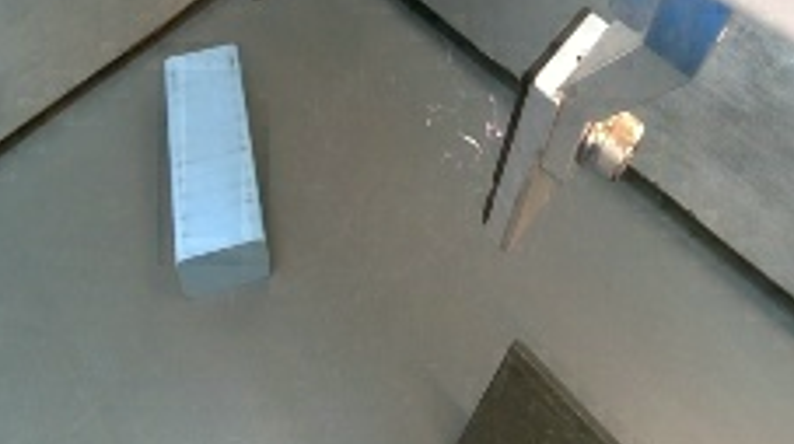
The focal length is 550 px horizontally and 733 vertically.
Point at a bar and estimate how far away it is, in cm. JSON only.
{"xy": [215, 162], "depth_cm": 26.5}
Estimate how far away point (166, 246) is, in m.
0.274
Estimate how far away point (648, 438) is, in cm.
23.0
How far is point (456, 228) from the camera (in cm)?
27.9
